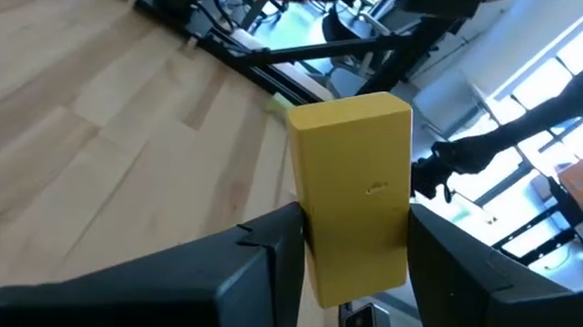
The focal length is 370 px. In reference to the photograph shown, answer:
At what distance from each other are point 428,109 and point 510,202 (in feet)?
4.59

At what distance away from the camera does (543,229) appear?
103.34 inches

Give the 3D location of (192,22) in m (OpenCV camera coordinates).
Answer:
(-0.166, -0.241, 0.641)

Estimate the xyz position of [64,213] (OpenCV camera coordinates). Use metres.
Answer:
(-0.188, 0.041, 0.323)

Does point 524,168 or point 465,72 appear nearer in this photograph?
point 524,168

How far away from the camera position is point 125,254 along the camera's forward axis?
0.33m

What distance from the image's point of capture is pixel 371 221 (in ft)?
0.31

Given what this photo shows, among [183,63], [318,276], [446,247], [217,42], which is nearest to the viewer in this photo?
[446,247]

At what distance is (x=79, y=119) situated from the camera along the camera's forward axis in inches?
15.63

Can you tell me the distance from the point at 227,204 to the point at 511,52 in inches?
173.00

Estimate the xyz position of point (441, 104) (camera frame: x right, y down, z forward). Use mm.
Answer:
(1715, -673, 4104)

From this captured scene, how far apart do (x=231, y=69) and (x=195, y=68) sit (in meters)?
0.09

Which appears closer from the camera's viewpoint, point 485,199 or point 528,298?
point 528,298

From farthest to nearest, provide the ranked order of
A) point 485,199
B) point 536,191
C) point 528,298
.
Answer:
point 485,199
point 536,191
point 528,298

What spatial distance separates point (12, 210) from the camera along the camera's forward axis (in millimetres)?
301

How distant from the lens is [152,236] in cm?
35.7

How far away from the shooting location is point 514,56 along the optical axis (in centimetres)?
382.7

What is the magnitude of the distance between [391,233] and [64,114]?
15.42 inches

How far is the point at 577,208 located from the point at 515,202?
106.9 centimetres

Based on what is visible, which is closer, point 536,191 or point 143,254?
point 143,254

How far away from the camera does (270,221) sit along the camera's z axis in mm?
93

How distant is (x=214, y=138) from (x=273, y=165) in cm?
9.3

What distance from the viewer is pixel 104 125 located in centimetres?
41.1
